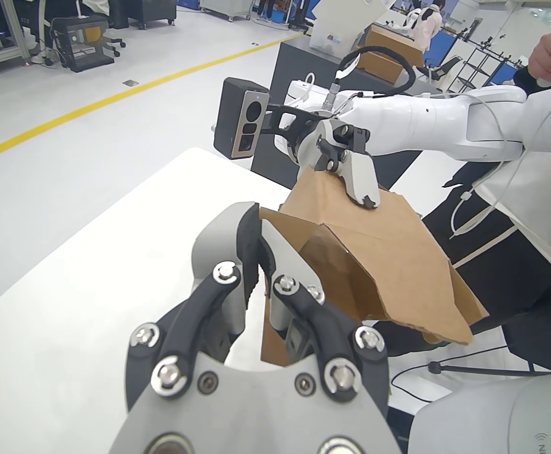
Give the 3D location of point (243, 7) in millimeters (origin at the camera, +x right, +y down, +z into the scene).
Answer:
(-675, -4821, 4679)

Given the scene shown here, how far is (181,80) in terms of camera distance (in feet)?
7.709

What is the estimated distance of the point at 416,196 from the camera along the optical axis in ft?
7.097

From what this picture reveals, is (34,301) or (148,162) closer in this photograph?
(34,301)

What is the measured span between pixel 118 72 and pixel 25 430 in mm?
2985

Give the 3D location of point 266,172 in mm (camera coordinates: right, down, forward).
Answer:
(-54, -326, 1372)

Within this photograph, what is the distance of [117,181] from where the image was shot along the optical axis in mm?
1346

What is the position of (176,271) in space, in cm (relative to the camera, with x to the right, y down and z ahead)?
(-20.1, 9.1, 45.2)

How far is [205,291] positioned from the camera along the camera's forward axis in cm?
8.5

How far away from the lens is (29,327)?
320mm

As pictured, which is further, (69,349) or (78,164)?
(78,164)

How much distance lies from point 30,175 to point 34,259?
611 millimetres

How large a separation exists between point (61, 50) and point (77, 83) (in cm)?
41.3

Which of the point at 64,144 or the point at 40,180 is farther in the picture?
the point at 64,144

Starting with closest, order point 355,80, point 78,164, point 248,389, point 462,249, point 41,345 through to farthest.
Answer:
point 248,389
point 41,345
point 462,249
point 355,80
point 78,164

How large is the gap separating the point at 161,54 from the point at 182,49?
0.414 meters

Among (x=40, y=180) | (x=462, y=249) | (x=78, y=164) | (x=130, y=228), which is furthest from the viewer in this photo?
(x=78, y=164)

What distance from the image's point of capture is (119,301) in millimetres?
388

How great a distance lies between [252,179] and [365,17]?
0.786 meters

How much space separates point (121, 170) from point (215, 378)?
1722mm

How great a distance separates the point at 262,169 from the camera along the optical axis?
1.372 metres

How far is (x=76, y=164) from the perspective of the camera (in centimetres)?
133.0

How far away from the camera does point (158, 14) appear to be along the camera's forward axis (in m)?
3.133
